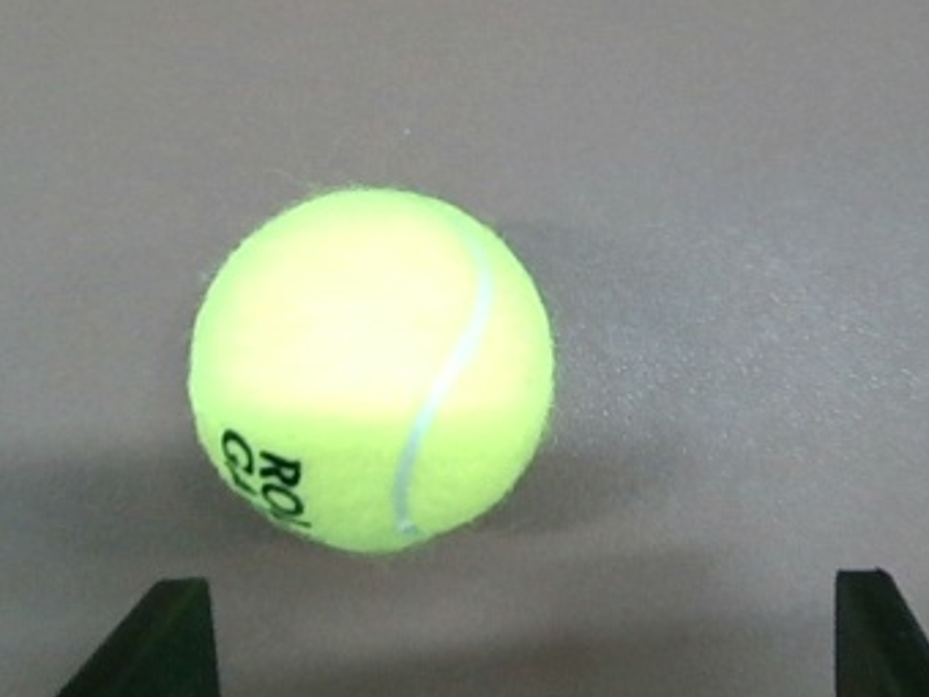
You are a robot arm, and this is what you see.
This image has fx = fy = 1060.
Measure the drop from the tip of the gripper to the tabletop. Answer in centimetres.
6.4
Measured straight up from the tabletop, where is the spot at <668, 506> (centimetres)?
0.0
